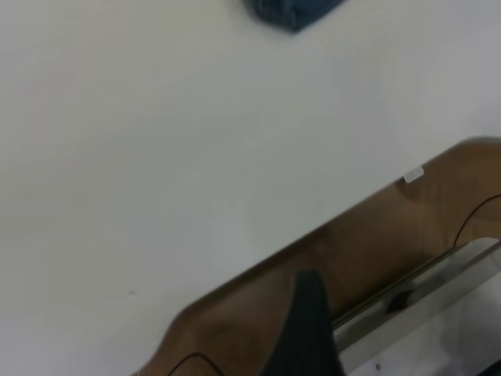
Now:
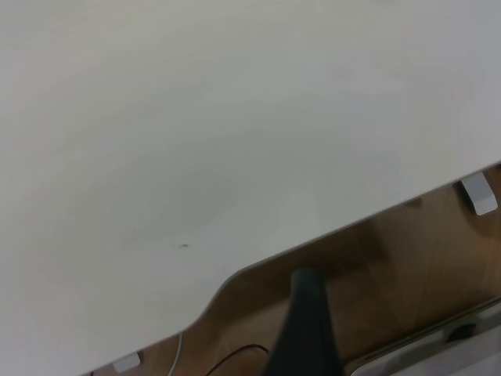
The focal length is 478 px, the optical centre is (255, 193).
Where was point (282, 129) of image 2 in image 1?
[211, 177]
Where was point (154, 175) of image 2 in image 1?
[95, 237]
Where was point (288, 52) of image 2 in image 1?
[209, 100]
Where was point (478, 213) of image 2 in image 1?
[408, 183]
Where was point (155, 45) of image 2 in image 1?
[79, 105]
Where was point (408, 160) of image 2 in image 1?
[327, 193]
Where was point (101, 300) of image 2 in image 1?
[61, 366]
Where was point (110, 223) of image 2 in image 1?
[59, 291]
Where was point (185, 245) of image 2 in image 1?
[134, 302]
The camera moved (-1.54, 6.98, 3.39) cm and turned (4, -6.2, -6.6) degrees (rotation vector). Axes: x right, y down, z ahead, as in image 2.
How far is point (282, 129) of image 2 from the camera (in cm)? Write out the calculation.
Match in image 1: (211, 177)
Lens distortion: small
Corrected for the turn = (211, 177) rotated by (-4, 6.2, 6.6) degrees = (263, 208)
Disparity in y = 208 - 129 = 79 px
Pixels from centre = 208 - 193 = 15 px
Depth = (focal length * move down - pixels from centre * move ahead) / disparity = (478 * 6.98 - 15 * 3.39) / 79 = (3336.44 - 50.85) / 79 = 3285.59 / 79 = 41.6 cm
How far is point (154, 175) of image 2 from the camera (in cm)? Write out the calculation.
Match in image 1: (95, 237)
Lens distortion: small
Corrected for the turn = (95, 237) rotated by (-4, 6.2, 6.6) degrees = (144, 254)
Disparity in y = 254 - 175 = 79 px
Pixels from centre = 254 - 193 = 61 px
Depth = (focal length * move down - pixels from centre * move ahead) / disparity = (478 * 6.98 - 61 * 3.39) / 79 = (3336.44 - 206.79) / 79 = 3129.65 / 79 = 39.6 cm
